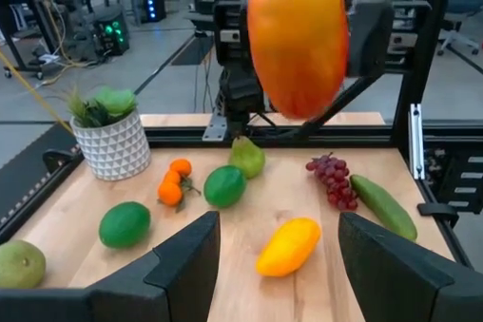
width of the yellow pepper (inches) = 2.4
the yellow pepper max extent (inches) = 4.1
